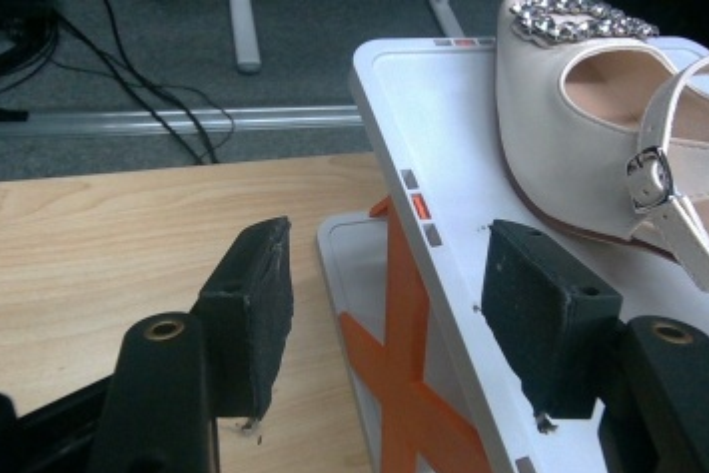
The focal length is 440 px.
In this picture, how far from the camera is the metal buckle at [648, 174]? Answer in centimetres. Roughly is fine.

12 centimetres

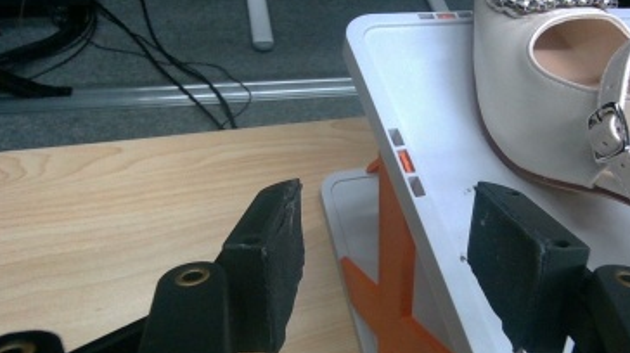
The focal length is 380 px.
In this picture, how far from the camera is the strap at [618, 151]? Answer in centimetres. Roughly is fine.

11 centimetres

